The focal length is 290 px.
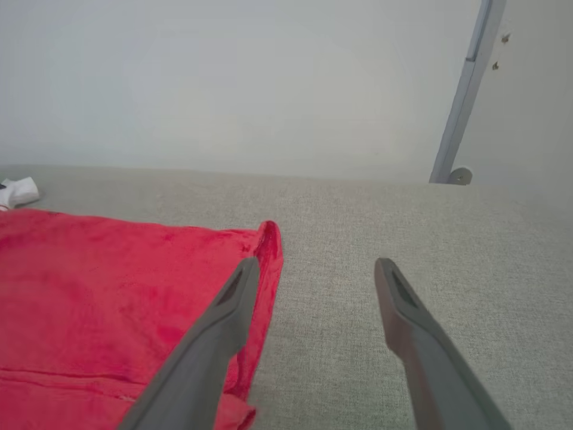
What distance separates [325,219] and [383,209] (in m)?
0.065

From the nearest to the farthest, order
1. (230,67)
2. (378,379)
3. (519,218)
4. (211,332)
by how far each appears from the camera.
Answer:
(211,332)
(378,379)
(519,218)
(230,67)

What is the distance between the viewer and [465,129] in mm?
470

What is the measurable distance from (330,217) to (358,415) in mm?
172

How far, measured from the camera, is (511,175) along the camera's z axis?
519 mm

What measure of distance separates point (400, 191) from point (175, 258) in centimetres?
24.6

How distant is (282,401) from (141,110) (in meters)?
0.523

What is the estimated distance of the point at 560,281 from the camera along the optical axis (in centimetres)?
22.4

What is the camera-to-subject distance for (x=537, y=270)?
23.4cm

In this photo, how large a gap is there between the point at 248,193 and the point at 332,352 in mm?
199

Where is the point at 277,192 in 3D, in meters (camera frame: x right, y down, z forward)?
(-0.009, -0.025, 0.335)

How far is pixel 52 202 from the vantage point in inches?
13.23

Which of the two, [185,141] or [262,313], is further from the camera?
[185,141]

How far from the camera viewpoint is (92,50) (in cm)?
47.3

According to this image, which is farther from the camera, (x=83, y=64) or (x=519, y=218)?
(x=83, y=64)

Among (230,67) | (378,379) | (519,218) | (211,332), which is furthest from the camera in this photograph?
(230,67)

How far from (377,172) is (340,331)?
0.397 meters

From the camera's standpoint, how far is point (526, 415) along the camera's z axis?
0.152 m

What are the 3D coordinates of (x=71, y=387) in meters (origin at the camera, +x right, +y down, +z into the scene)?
(-0.123, 0.099, 0.175)

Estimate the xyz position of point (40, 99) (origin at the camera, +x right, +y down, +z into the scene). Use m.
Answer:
(-0.434, -0.204, 0.541)

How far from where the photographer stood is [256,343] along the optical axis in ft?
0.622

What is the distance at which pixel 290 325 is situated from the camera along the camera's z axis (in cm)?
20.1

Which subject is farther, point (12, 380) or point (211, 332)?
point (12, 380)
